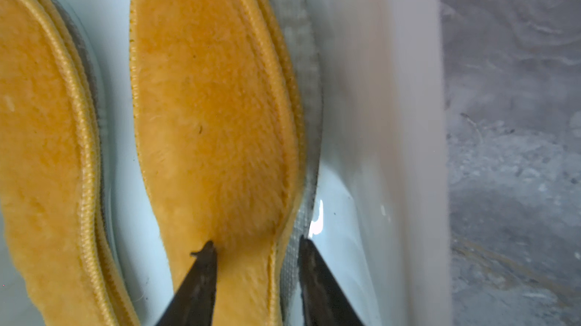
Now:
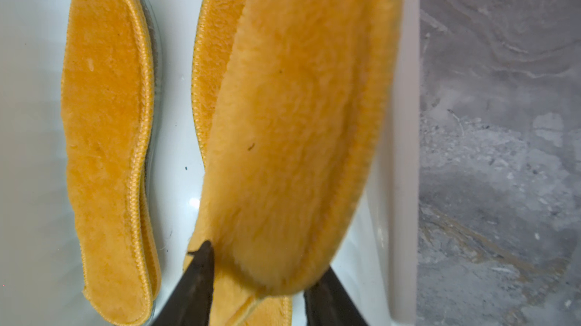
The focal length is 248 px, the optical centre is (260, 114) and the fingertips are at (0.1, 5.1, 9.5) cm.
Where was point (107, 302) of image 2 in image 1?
out of view
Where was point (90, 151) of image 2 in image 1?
[28, 207]
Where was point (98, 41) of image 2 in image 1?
[12, 73]
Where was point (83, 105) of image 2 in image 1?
[11, 154]
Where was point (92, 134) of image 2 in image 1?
[26, 187]
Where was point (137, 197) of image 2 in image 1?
[94, 255]
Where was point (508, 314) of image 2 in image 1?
out of view
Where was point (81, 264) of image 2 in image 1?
out of view
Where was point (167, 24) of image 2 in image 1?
[105, 39]
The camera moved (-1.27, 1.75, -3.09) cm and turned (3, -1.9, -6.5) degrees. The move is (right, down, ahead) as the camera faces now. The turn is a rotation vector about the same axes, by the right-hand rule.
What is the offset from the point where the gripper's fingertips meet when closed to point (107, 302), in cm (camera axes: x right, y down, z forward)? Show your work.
Same point in image 1: out of view, so can't triangulate
Depth ≈ 19.3 cm
Right of the camera ≈ -11.9 cm
Down from the camera ≈ 13.7 cm
Offset = (right, down, depth) - fingertips = (-11.9, 13.7, 19.3) - (0.1, 5.1, 9.5) = (-12.0, 8.6, 9.8) cm
Between the fingers? no
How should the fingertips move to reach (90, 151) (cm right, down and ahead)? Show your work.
Same point in image 1: (28, 207)
Lens distortion: small
Corrected for the turn = (28, 207) rotated by (-3, 1.9, 6.5) degrees = (29, 193)
Disparity in x = 29 - 90 = -61 px
Pixels from centre = 29 - 260 = -231 px
Depth = (focal length × move right - pixels from centre × move ahead) / disparity = (248 × (-1.27) - (-231) × (-3.09)) / (-61) = (-314.96 - 713.79) / (-61) = -1028.75 / (-61) = 16.9 cm
Right of the camera = (x - centre x) × depth / focal length = (90 - 260) × 16.9 / 248 = -11.6 cm
Down from the camera = (y - centre y) × depth / focal length = (151 - 114) × 16.9 / 248 = 2.5 cm
Offset = (right, down, depth) - fingertips = (-11.6, 2.5, 16.9) - (0.1, 5.1, 9.5) = (-11.7, -2.6, 7.4) cm
Between the fingers? no
